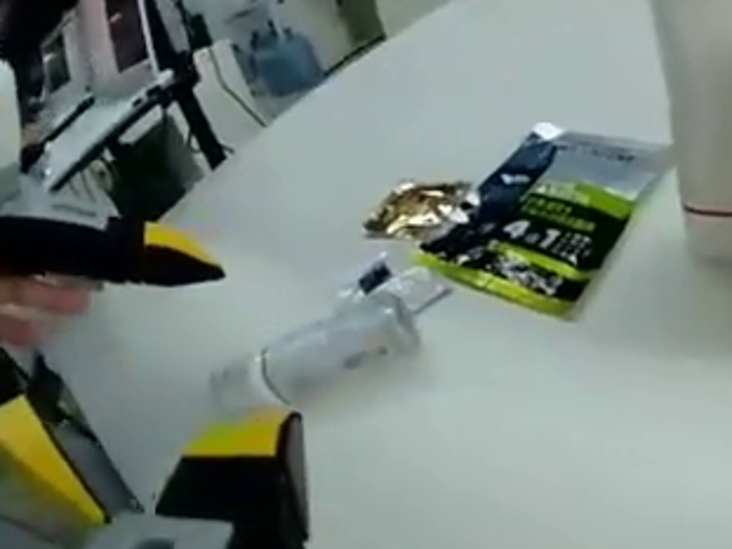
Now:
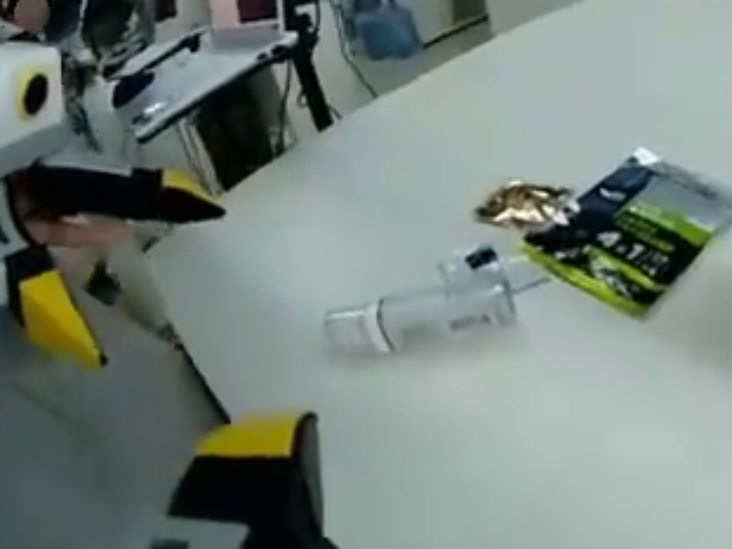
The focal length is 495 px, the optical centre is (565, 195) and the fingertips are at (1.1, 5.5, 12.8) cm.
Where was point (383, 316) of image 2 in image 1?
[268, 368]
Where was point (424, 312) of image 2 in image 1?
[314, 354]
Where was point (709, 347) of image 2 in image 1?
[655, 330]
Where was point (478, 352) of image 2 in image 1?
[382, 388]
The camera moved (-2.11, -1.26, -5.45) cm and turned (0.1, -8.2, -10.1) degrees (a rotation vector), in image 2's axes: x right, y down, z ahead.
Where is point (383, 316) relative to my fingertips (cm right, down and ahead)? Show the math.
Match in image 1: (268, 368)
Lens distortion: too large to triangulate
Estimated depth ≈ 27.9 cm
Right of the camera ≈ -11.0 cm
Down from the camera ≈ 7.3 cm
Offset = (right, down, depth) - fingertips = (-11.0, 7.3, 27.9) - (1.1, 5.5, 12.8) = (-12.1, 1.8, 15.1) cm
Is that point where the fingertips would close? no
